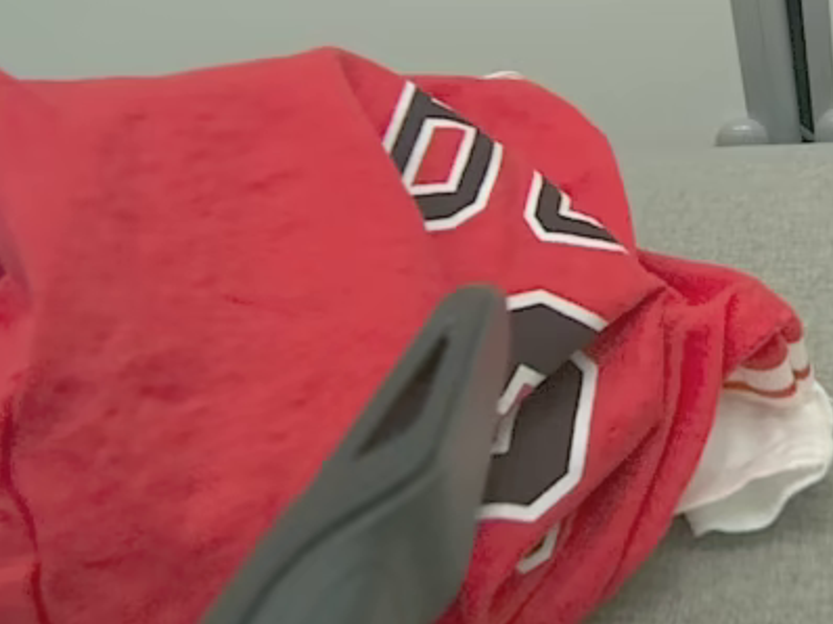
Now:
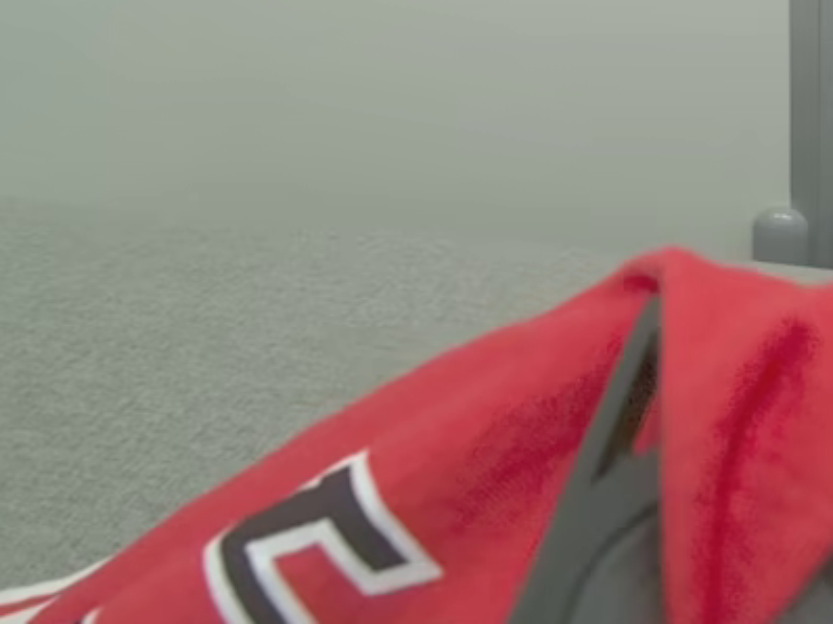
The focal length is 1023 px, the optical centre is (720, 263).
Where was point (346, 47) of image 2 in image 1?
[308, 28]
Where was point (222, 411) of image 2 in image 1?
hidden
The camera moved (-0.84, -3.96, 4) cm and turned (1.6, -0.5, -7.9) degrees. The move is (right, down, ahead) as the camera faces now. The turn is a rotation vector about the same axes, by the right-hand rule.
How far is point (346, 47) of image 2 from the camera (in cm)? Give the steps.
Same point in image 1: (308, 28)
Lens distortion: small
With the camera's turn undone = (308, 28) rotated by (-1.6, 0.5, 7.9) degrees = (355, 5)
Parallax in y = 5 − 47 = -42 px
Pixels from centre = 5 − 263 = -258 px
Depth = (focal length × move down − pixels from centre × move ahead) / parallax = (1023 × (-3.96) − (-258) × 4) / (-42) = (-4051.08 − (-1032)) / (-42) = -3019.08 / (-42) = 71.9 cm
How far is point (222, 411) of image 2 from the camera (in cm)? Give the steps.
Same point in image 1: hidden, so can't triangulate
Depth ≈ 30.7 cm
